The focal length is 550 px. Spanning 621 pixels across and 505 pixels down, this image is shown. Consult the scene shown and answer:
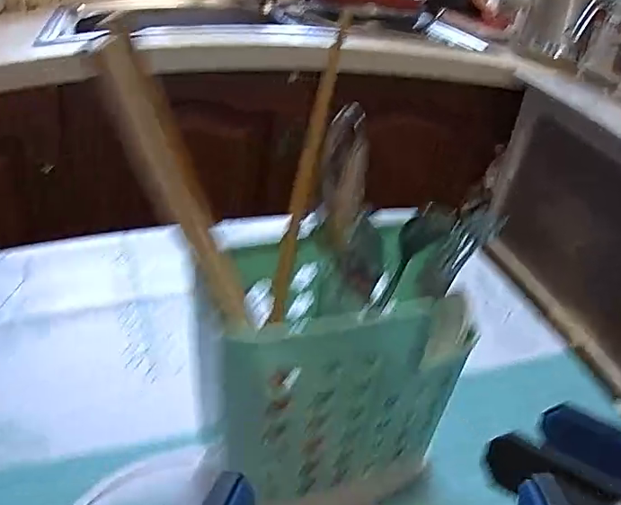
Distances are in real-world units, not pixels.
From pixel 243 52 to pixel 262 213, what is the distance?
0.268 meters

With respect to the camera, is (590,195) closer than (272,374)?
No

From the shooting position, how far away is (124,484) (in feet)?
0.868

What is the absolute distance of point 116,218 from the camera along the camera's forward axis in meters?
0.780

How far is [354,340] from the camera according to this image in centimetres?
18.8

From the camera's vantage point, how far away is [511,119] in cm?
96.3

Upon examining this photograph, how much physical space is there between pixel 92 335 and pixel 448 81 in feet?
2.343

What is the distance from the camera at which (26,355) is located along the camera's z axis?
333mm

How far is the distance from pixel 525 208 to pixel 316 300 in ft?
2.579

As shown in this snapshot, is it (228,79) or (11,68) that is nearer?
(11,68)

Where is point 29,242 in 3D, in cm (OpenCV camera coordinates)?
(-41.0, -2.9, 73.7)

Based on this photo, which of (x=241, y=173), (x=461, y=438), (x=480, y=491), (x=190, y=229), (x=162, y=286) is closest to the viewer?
(x=190, y=229)

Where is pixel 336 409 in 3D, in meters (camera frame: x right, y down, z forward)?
(0.010, 0.061, 0.209)

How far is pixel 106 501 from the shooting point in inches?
10.02

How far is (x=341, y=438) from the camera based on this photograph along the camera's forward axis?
0.225 m

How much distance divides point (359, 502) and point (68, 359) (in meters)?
0.208

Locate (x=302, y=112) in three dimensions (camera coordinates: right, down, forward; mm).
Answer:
(-15, -207, 805)

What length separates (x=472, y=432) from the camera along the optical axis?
12.65 inches

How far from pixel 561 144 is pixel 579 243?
0.163 meters

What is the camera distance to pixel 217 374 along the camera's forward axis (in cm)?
18.8

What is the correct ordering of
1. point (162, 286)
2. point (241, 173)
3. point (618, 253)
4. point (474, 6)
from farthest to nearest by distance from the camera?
point (474, 6) → point (241, 173) → point (618, 253) → point (162, 286)

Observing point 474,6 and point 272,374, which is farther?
point 474,6

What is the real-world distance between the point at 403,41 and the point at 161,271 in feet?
2.125
